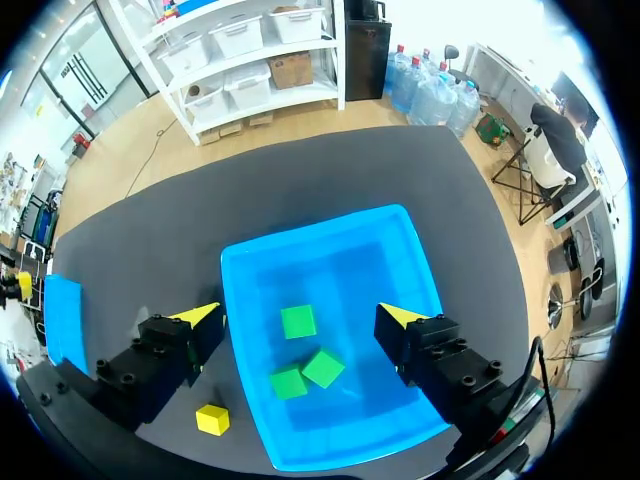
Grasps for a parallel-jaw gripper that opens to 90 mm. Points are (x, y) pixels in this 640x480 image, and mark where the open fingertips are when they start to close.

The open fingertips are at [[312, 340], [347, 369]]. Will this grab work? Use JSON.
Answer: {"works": true}

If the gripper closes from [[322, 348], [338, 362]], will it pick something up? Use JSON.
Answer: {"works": false, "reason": "too_narrow"}

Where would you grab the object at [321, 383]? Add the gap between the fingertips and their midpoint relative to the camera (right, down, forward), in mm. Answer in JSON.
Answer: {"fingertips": [[296, 369], [353, 357]], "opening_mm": 61, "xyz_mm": [18, 134, 187]}

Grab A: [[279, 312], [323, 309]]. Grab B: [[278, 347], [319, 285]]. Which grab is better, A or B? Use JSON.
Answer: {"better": "A", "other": "blocked"}

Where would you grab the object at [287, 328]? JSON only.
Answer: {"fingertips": [[279, 323], [326, 316]]}

